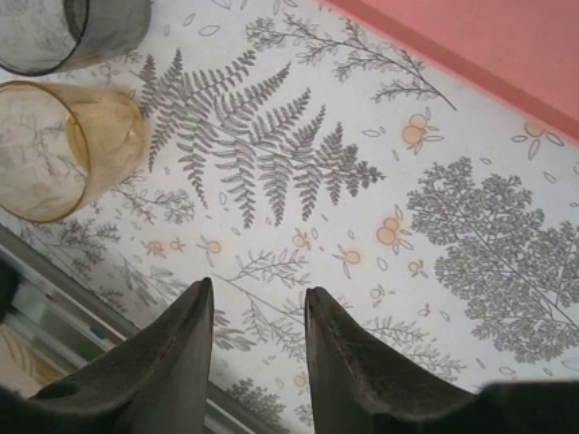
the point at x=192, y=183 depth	13.0 in.
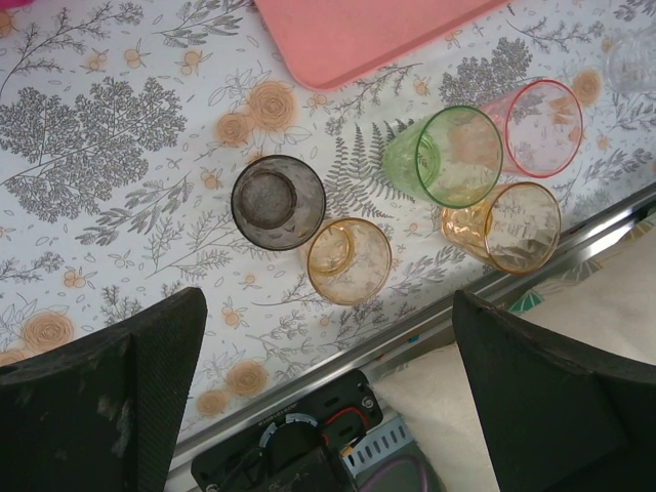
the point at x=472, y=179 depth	14.4 in.
